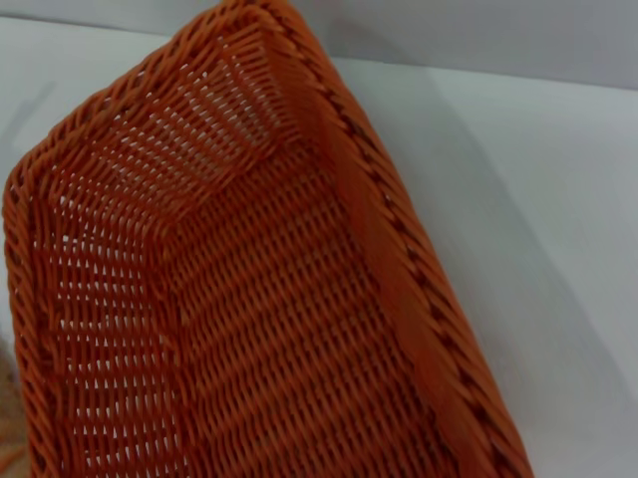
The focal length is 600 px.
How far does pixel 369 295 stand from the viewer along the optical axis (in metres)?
0.32

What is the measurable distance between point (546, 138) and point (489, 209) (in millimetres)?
46

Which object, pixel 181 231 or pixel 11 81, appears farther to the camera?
pixel 11 81

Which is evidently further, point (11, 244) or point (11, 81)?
point (11, 81)

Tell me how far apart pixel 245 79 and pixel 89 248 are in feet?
0.45

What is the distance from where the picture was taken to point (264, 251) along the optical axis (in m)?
0.36

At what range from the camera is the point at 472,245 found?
30.7cm

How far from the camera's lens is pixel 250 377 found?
33.1 cm

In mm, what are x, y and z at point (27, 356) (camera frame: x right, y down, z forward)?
(-143, 56, 292)

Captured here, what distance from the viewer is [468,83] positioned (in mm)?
341

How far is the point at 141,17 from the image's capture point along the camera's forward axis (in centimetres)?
46.5

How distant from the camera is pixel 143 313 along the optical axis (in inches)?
14.35

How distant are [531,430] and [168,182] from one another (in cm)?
25.2

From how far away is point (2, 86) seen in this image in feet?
1.88

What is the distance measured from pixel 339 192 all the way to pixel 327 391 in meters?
0.11

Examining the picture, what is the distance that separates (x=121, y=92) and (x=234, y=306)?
13.5 centimetres

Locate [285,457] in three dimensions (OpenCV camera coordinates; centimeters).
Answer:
(-2.0, 10.9, 30.4)

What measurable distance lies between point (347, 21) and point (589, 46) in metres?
0.13

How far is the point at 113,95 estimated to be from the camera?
33.3 centimetres

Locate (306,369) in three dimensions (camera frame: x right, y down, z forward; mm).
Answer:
(-10, 68, 317)

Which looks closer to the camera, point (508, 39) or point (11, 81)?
point (508, 39)
